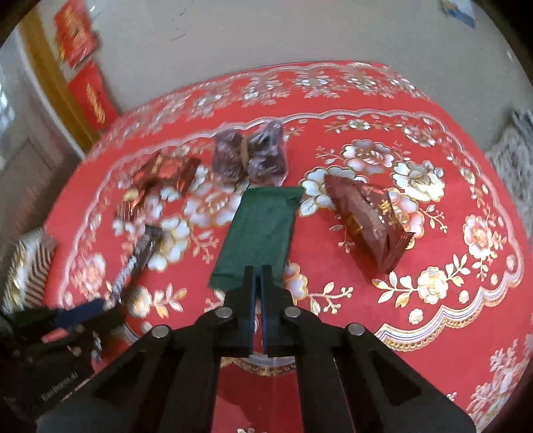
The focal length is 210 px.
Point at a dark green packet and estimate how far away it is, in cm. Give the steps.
Position in the image: (258, 239)
Edges: (228, 231), (289, 245)
Size in pixels = sqrt((289 - 228)^2 + (245 - 231)^2) = 63 px
True size ≈ 4.7 cm
Depth = focal length * true size / size in pixels = 210 * 4.7 / 63 = 15.7 cm
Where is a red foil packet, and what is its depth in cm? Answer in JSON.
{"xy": [363, 206], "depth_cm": 11.9}
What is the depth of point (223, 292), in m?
0.139
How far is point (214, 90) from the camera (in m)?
0.382
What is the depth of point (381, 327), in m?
0.100
